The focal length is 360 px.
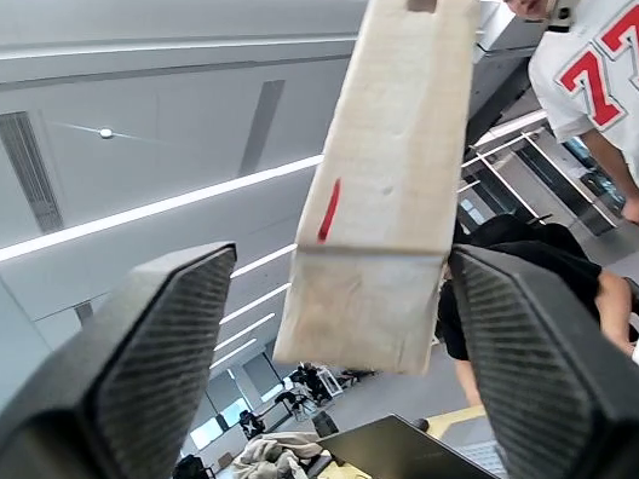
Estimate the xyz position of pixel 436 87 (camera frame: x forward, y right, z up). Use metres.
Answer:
(0.116, 0.038, 0.049)

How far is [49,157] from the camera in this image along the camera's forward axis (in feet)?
7.11

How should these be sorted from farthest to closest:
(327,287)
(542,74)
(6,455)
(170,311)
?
1. (542,74)
2. (327,287)
3. (170,311)
4. (6,455)

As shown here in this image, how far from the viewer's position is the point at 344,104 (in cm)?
11.8

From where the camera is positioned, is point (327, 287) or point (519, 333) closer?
point (519, 333)

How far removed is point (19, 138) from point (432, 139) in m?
2.47

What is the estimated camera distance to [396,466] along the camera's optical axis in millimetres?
747

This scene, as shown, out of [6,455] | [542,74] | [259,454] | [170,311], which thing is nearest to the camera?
[6,455]

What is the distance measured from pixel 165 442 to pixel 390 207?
0.07 m

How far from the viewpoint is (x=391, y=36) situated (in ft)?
0.41

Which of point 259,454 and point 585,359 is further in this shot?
point 259,454

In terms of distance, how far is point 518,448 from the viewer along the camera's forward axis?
6.2 centimetres

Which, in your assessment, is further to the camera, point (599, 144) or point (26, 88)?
point (26, 88)

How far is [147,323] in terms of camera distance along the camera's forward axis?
0.06 m

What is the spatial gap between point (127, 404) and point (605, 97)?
114.4 centimetres

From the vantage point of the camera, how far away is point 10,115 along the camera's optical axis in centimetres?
184.5

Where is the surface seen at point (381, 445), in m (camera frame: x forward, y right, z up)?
(0.703, 0.122, -0.402)

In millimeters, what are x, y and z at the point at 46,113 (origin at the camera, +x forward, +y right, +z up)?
(1945, -1372, 636)

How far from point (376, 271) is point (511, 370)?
3.9 cm

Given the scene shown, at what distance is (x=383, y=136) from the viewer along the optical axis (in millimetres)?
108

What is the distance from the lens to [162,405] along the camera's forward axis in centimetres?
6.7

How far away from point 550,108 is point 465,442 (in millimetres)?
887

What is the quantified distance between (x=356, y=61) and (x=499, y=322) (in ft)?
0.32
